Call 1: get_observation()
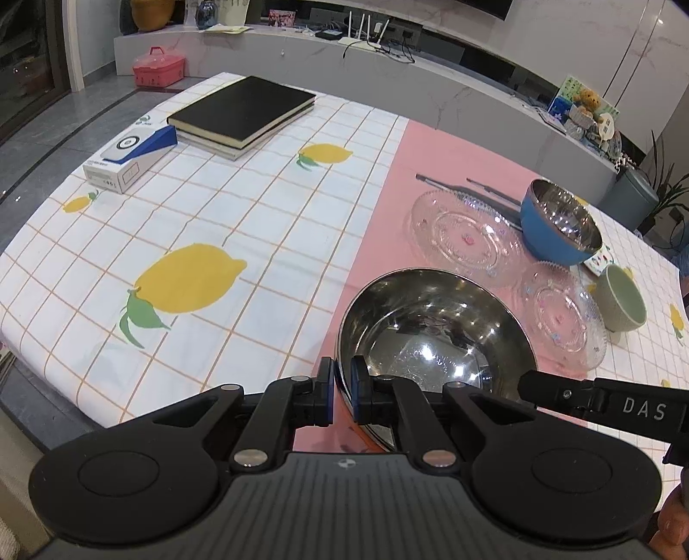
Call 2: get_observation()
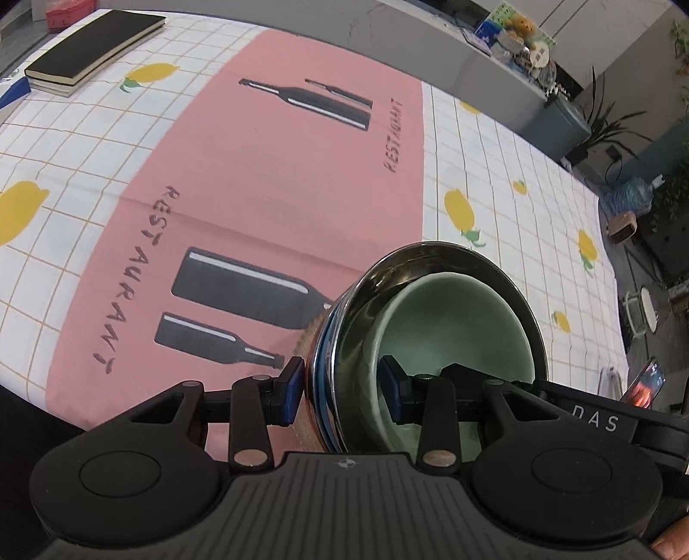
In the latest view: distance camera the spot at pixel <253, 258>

0.254 m

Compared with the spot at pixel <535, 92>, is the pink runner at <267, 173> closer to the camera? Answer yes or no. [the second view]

yes

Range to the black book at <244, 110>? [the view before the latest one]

0.393 m

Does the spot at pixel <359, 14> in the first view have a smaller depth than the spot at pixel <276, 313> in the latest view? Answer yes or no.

no

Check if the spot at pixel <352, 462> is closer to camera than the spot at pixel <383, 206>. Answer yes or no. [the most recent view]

yes

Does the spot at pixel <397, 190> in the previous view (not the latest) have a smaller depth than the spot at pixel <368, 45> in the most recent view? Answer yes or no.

yes

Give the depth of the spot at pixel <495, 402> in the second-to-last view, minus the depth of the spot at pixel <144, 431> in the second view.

0.023 m

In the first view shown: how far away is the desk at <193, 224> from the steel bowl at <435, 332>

0.245 m

